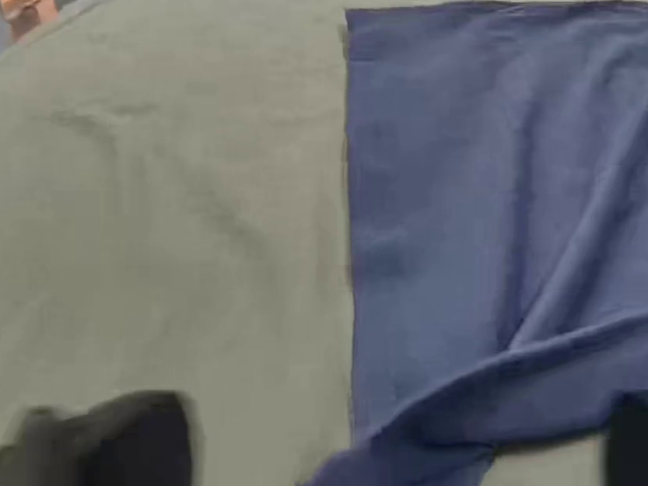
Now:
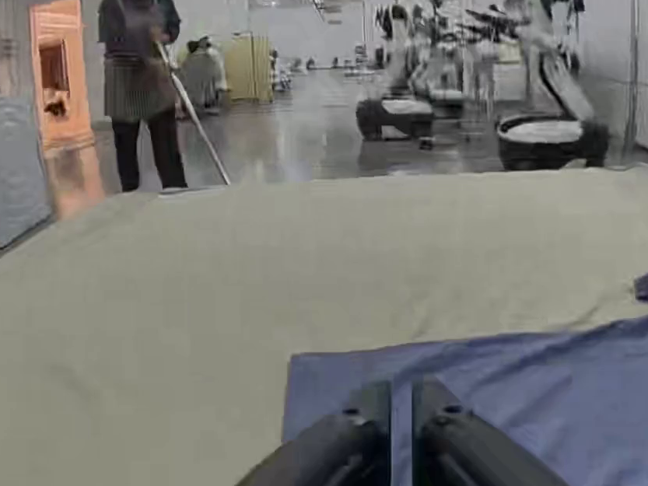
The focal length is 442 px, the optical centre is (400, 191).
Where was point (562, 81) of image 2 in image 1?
out of view
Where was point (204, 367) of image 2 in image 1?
[236, 70]
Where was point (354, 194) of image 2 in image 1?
out of view
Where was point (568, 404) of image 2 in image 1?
out of view
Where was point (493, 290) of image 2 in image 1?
out of view
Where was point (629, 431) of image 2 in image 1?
out of view
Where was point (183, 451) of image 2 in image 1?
[229, 143]
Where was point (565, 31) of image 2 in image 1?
out of view
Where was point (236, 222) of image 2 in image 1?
out of view
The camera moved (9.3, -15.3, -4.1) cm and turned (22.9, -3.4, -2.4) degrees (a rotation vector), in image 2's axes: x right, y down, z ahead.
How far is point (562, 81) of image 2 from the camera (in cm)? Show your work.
In image 1: out of view, so can't triangulate
Depth ≈ 266.5 cm
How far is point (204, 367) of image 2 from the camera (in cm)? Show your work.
In image 1: (236, 70)
Lens distortion: too large to triangulate
Depth ≈ 43.1 cm
